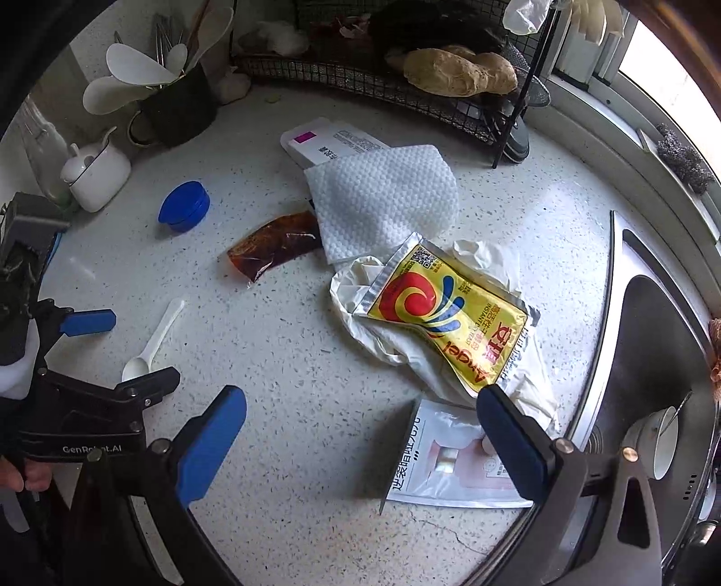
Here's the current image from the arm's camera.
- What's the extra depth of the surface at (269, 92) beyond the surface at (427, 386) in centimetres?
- 12.1 cm behind.
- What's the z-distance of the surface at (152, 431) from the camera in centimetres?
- Roughly 13.5 cm.
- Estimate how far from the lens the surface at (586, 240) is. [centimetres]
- Somewhere near 18.5 cm.
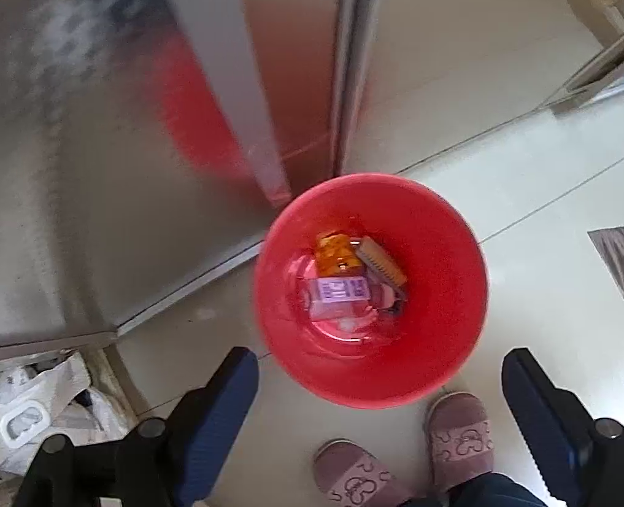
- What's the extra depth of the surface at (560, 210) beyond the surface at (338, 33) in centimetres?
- 40.6 cm behind.
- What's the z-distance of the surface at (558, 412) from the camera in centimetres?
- Roughly 6.5 cm.
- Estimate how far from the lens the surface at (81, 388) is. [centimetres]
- Somewhere near 38.9 cm.
